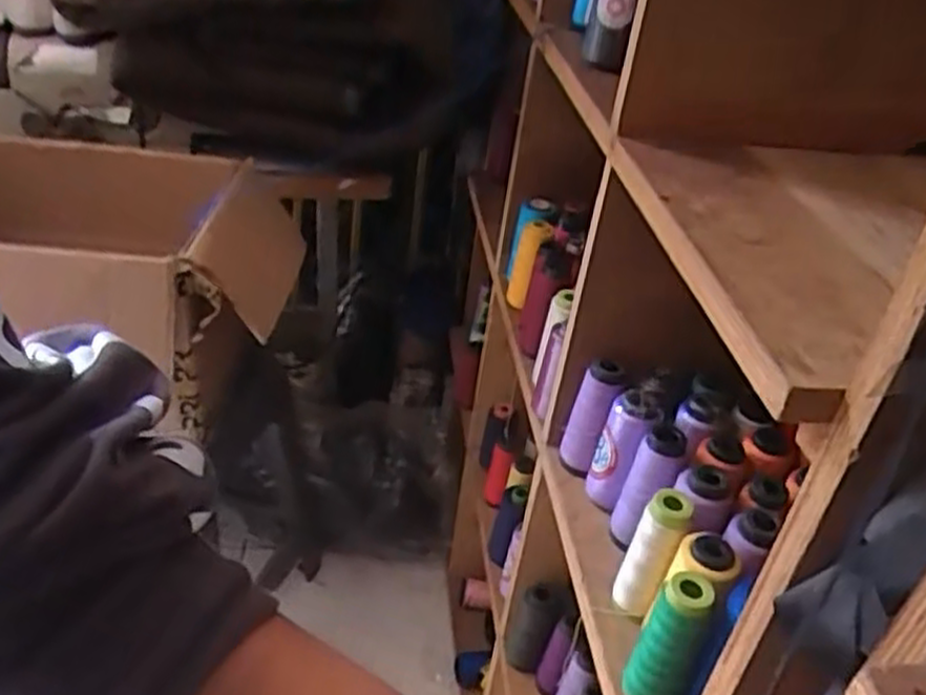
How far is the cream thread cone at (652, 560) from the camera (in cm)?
64.1
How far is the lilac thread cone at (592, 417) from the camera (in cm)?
75.6
